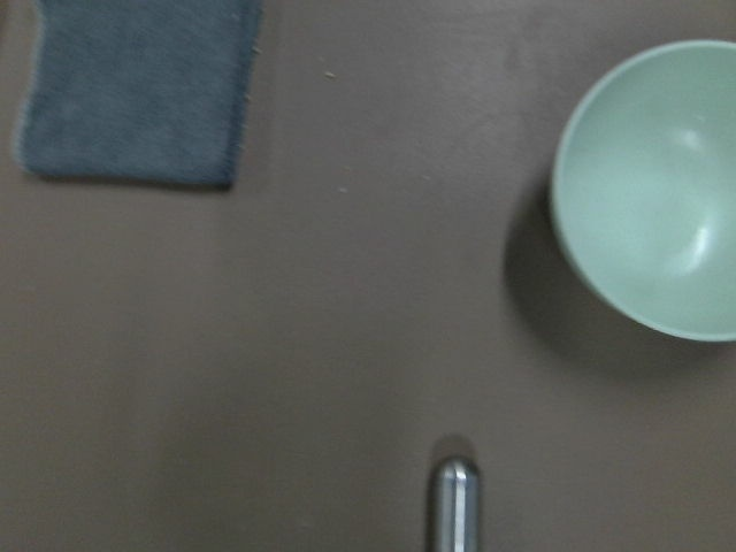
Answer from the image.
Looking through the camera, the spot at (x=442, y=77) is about 0.30 m away.
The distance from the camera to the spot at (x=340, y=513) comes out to 0.28 m.
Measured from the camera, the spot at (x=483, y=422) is 0.28 m away.
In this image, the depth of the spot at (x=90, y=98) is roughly 0.30 m.
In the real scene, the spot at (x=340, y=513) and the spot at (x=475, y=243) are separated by 0.16 m, point to point.
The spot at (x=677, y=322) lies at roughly 0.24 m from the camera.
